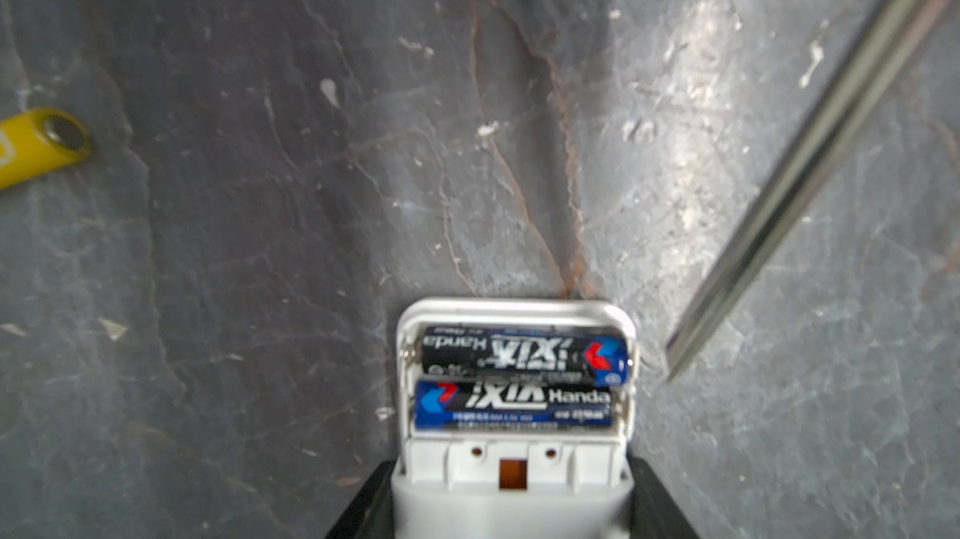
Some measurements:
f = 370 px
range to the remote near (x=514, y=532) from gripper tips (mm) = 16
